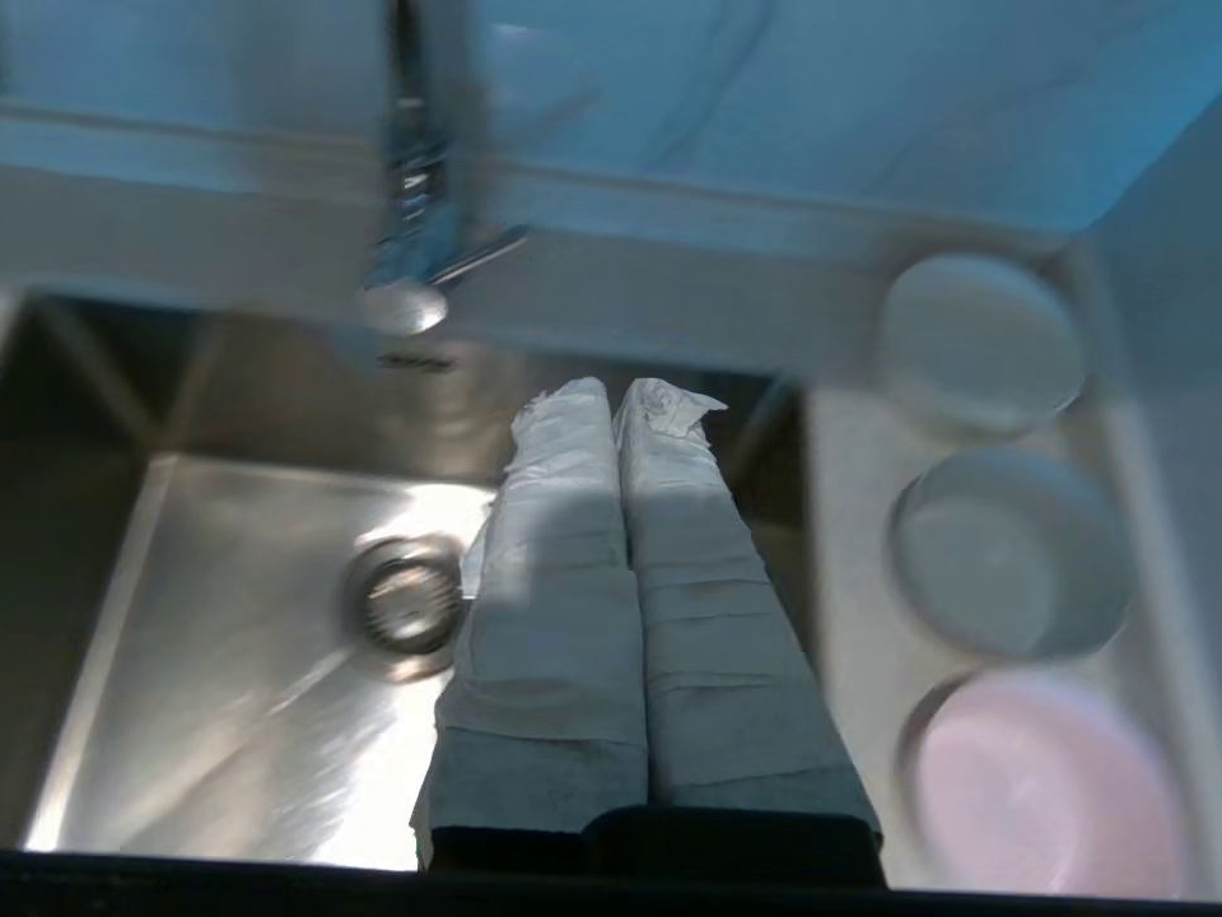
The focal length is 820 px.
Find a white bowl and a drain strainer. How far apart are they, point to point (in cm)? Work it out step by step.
White bowl: at (982, 367), depth ≈ 52.7 cm
Drain strainer: at (405, 603), depth ≈ 69.4 cm
Difference in the image plane ≈ 43.6 cm
Depth difference = 69.4 - 52.7 = 16.7 cm
Straight-line distance = sqrt(difference in the image plane^2 + depth difference^2) = sqrt(43.6^2 + 16.7^2) = 46.7 cm
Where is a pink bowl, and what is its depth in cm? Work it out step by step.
Position in the image: (1050, 813)
Edges: (911, 779), (1173, 788)
Size in the image = sqrt((1173 - 911)^2 + (788 - 779)^2) = 262 px
Actual size ≈ 13.6 cm
Distance = focal length * actual size / size in the image = 820 * 13.6 / 262 = 42.6 cm
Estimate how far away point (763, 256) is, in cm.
57.2
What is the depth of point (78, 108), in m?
0.536
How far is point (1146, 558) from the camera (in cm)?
47.7
